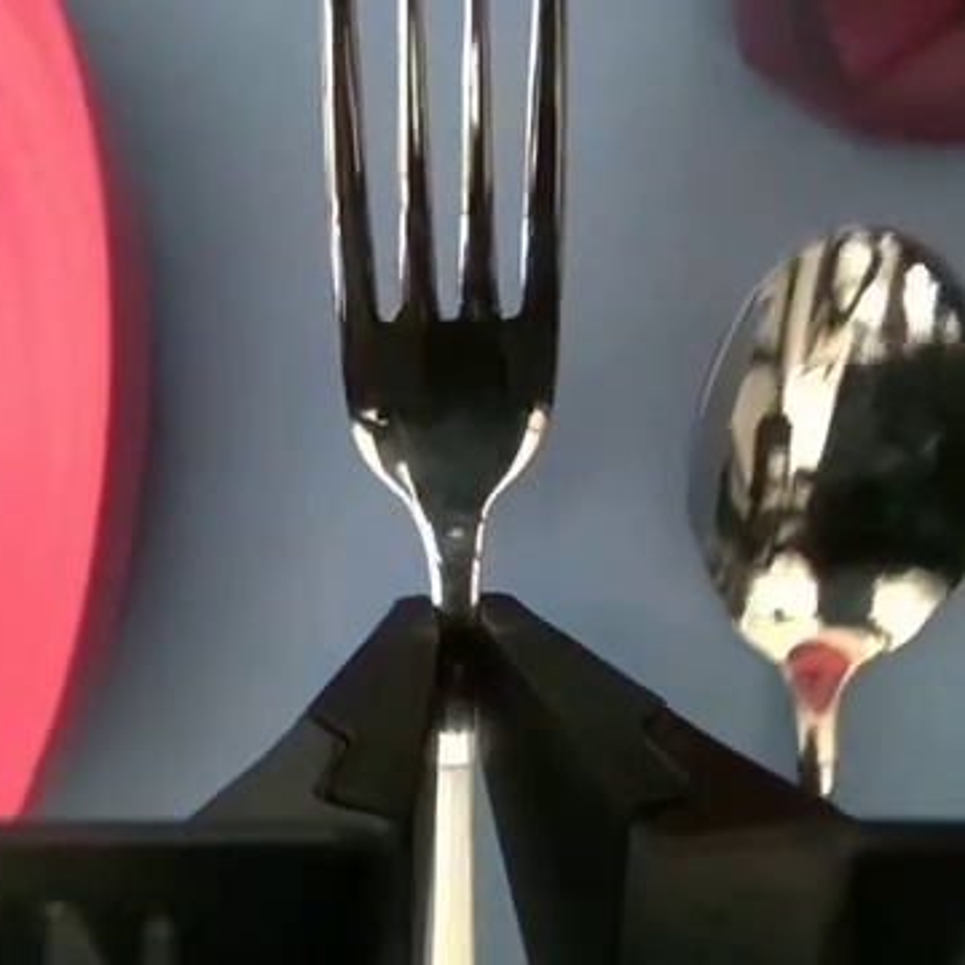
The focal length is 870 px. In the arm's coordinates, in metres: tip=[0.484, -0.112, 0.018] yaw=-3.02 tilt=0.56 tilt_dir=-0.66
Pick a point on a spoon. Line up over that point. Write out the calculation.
Spoon: at (845, 443)
Going straight down, the gripper lands at: (509, 617)
Offset right in the image ~ 0.042 m
Offset up in the image ~ 0.023 m
Image right, in the arm's axes = (cos(yaw), sin(yaw)) = (cos(-3.02), sin(-3.02)) = (-0.993, -0.121)
Image up, in the arm's axes = (-sin(yaw), cos(yaw)) = (0.121, -0.993)
Move = offset right * image right + offset up * image up = 0.042 * (-0.993, -0.121) + 0.023 * (0.121, -0.993) = (-0.039, -0.028) m
New position = tip + move = (0.484, -0.112) + (-0.039, -0.028) = (0.445, -0.140) m
Distance to move = sqrt((-0.039)**2 + (-0.028)**2) = 0.048 m
Lined up before moving (within 0.02 m)? 0.048 >= 0.02, so no
